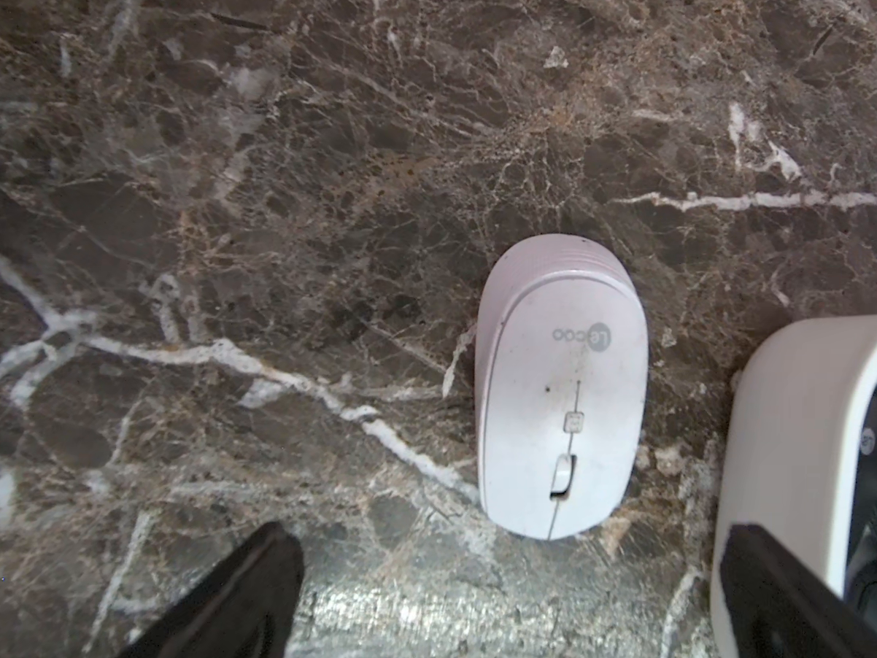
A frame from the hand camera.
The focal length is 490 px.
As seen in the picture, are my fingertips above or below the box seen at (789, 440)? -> Below
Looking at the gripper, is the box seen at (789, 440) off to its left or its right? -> Right
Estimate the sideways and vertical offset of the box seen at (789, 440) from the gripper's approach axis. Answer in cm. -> Right by 9.1 cm, down by 3.1 cm
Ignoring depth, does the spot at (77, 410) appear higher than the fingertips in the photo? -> Yes
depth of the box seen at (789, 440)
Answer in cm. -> 16.0 cm
